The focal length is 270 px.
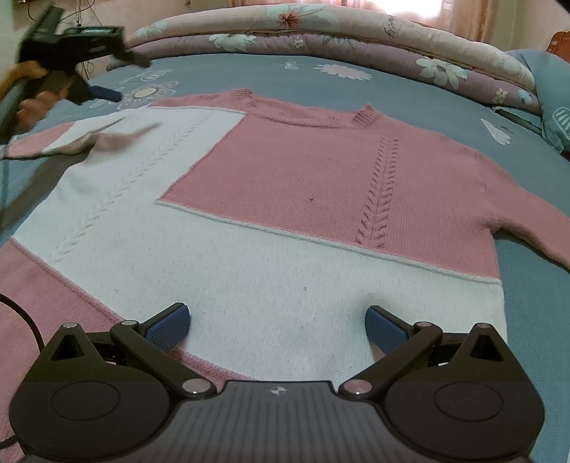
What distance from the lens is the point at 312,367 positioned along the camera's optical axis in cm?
12.3

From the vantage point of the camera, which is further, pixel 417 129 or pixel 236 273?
pixel 417 129

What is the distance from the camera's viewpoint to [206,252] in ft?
0.569

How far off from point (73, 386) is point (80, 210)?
0.222 m

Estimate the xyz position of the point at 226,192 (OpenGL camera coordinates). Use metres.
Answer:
(-0.048, 0.032, -0.220)

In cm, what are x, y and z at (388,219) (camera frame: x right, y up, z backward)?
(8.0, 1.0, -20.0)

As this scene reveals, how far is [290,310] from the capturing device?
0.145 m

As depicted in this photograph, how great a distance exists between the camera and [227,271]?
164mm

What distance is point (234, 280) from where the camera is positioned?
6.26 inches

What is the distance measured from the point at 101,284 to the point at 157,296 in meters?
0.046

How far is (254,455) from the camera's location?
34 mm

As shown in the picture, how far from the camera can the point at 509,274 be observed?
0.164 m

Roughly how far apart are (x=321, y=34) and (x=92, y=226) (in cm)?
86.2

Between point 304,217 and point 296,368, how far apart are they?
111 mm

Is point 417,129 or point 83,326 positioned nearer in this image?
point 83,326

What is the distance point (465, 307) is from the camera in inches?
5.54

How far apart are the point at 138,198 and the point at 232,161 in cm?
9.6

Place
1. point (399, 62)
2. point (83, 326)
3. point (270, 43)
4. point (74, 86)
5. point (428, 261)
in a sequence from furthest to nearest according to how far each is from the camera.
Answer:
point (270, 43) → point (399, 62) → point (74, 86) → point (428, 261) → point (83, 326)

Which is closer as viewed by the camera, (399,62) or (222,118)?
(222,118)

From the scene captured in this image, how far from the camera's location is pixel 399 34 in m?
0.608

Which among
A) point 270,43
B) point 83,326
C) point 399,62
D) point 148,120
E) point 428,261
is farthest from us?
point 270,43

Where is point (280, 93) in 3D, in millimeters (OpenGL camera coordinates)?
(-7, 235, -424)

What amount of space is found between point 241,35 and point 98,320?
993 millimetres
